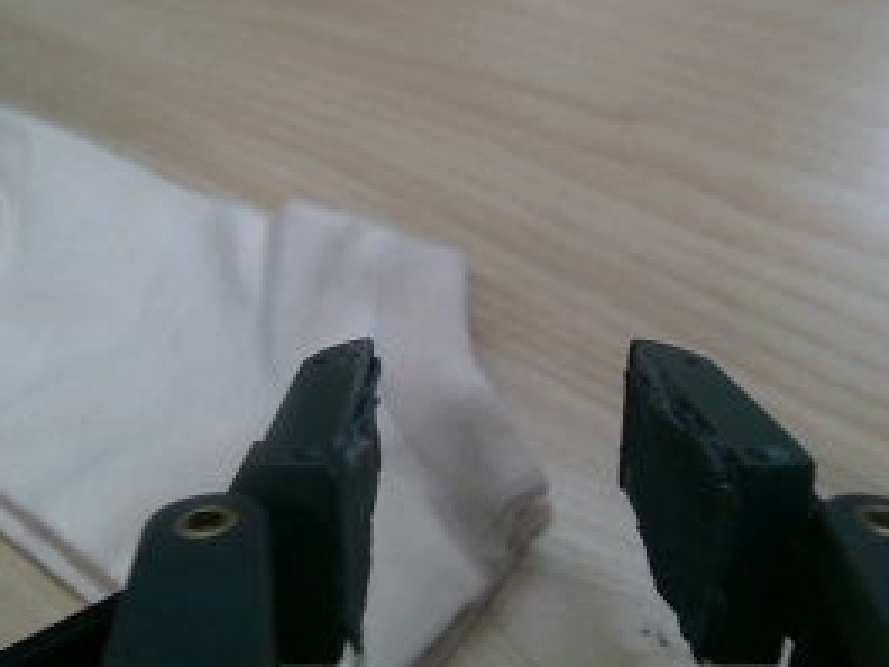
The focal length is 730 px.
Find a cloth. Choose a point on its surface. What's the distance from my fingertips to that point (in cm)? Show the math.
Where the fingertips would meet: at (501, 402), depth ~ 11.2 cm
Cloth: at (65, 314), depth ~ 17.4 cm
Forward = object depth - fingertip depth = 17.4 - 11.2 = 6.2 cm
Right of the fingertips ~ -9.9 cm
Down from the fingertips ~ -1.7 cm
Total distance = sqrt(forward**2 + right**2 + down**2) = sqrt(6.2**2 + (-9.9)**2 + (-1.7)**2) = 11.8 cm
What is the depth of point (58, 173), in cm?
19.5
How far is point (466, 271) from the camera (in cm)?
17.0
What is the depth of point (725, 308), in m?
0.159
